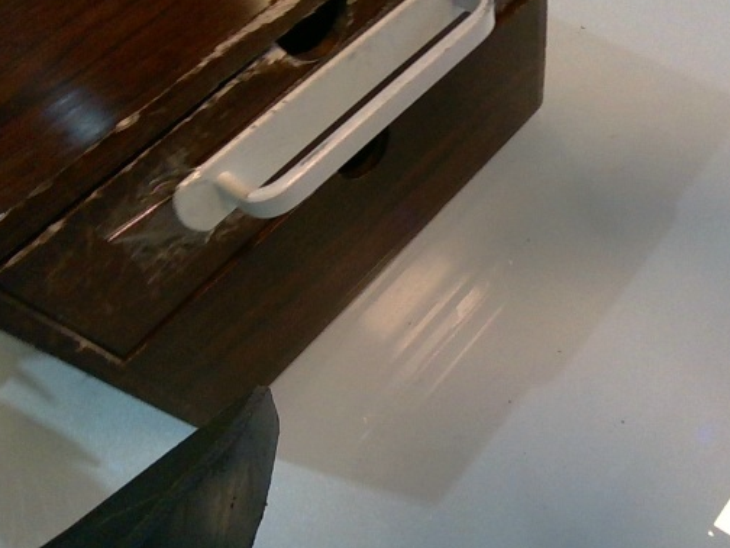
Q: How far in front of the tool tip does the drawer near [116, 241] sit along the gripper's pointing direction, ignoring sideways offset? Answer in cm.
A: 13.0
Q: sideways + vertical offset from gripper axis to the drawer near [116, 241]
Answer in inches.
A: left: 5.6, down: 1.2
